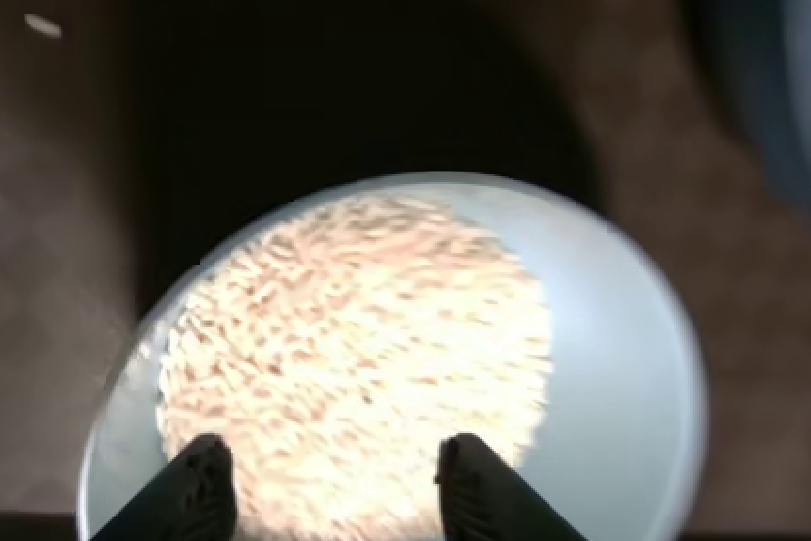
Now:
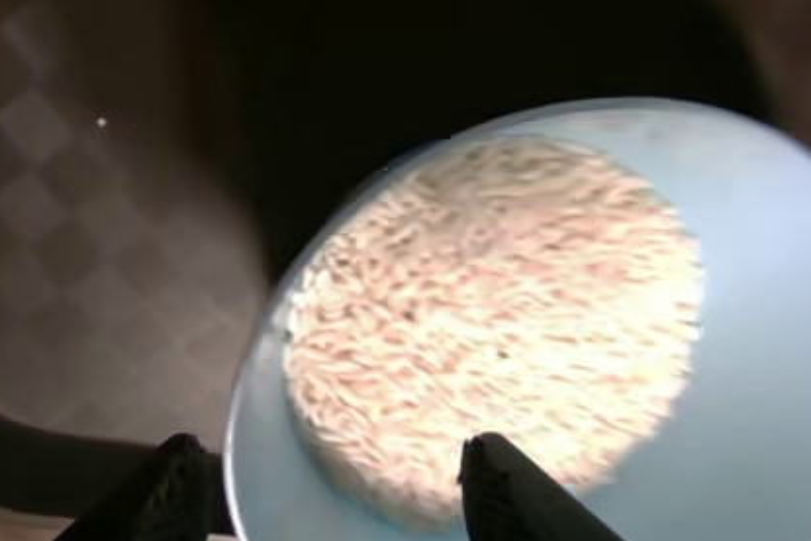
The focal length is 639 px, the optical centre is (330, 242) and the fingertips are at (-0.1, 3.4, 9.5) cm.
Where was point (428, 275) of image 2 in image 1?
[290, 330]
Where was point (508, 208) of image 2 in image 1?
[361, 263]
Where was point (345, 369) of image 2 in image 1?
[217, 425]
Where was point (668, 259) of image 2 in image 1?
[515, 301]
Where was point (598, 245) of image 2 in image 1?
[449, 292]
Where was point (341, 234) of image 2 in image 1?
[203, 296]
